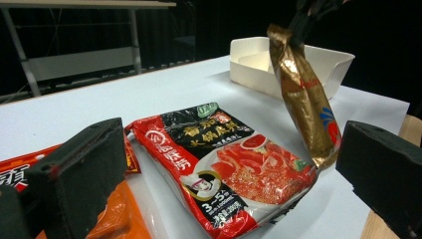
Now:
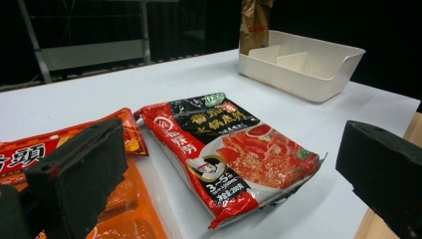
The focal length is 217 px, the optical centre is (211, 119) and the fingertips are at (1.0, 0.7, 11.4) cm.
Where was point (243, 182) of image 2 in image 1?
[240, 200]
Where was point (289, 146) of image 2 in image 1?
[285, 158]
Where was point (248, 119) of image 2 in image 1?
[242, 129]
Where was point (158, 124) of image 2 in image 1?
[150, 138]
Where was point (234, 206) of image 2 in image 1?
[231, 227]
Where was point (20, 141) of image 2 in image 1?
[2, 163]
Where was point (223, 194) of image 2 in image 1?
[220, 214]
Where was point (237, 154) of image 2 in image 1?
[232, 169]
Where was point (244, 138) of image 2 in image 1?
[239, 151]
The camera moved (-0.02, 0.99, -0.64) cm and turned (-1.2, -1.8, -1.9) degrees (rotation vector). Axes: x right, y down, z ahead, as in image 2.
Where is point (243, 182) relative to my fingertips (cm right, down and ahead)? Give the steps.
Match in image 1: (240, 200)
Lens distortion: small
With the camera's turn undone = (240, 200) rotated by (1.2, 1.8, 1.9) degrees = (244, 196)
Disparity in y = 196 - 182 = 14 px
Pixels from centre = 196 - 119 = 77 px
Depth = (focal length * move down - pixels from centre * move ahead) / disparity = (217 * 0.99 - 77 * (-0.64)) / 14 = (214.83 - (-49.28)) / 14 = 264.11 / 14 = 18.9 cm
Right of the camera = (x - centre x) * depth / focal length = (243 - 211) * 18.9 / 217 = 2.8 cm
Down from the camera = (y - centre y) * depth / focal length = (182 - 119) * 18.9 / 217 = 5.5 cm
From the fingertips = (right, down, depth) - fingertips = (2.8, 5.5, 18.9) - (1.0, 0.7, 11.4) = (1.8, 4.8, 7.5) cm
If I closed now, would that point be between the fingertips? no
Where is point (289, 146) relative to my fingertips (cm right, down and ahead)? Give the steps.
Match in image 1: (285, 158)
Lens distortion: small
With the camera's turn undone = (285, 158) rotated by (1.2, 1.8, 1.9) degrees = (291, 156)
Disparity in y = 156 - 146 = 10 px
Pixels from centre = 156 - 119 = 37 px
Depth = (focal length * move down - pixels from centre * move ahead) / disparity = (217 * 0.99 - 37 * (-0.64)) / 10 = (214.83 - (-23.68)) / 10 = 238.51 / 10 = 23.9 cm
Right of the camera = (x - centre x) * depth / focal length = (289 - 211) * 23.9 / 217 = 8.6 cm
Down from the camera = (y - centre y) * depth / focal length = (146 - 119) * 23.9 / 217 = 3.0 cm
From the fingertips = (right, down, depth) - fingertips = (8.6, 3.0, 23.9) - (1.0, 0.7, 11.4) = (7.6, 2.3, 12.5) cm
If I closed now, would that point be between the fingertips? no
